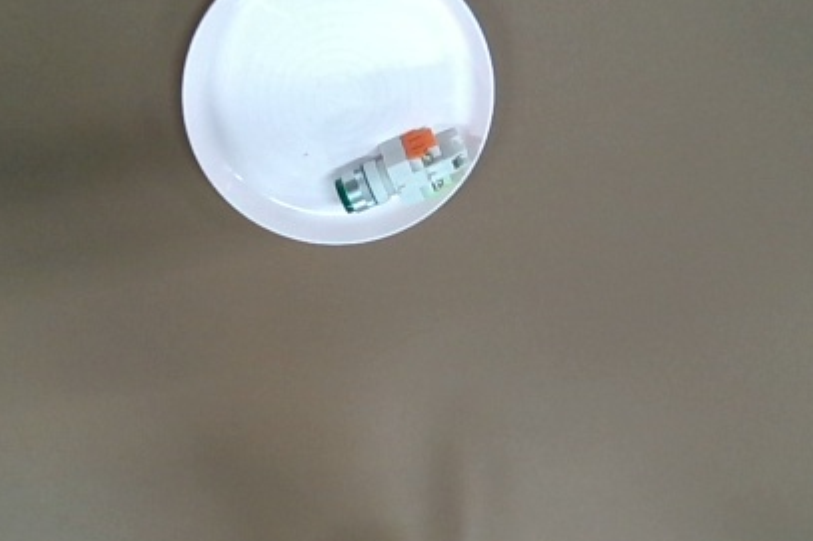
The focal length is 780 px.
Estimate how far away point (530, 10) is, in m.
0.46
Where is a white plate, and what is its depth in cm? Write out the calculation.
Position in the image: (338, 46)
Opposite edges: (182, 91), (492, 91)
Span in pixels = 492 - 182 = 310 px
True span ~ 18.4 cm
Depth = focal length * true span / span in pixels = 780 * 18.4 / 310 = 46.3 cm
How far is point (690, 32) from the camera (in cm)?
47.4
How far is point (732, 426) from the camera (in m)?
0.68
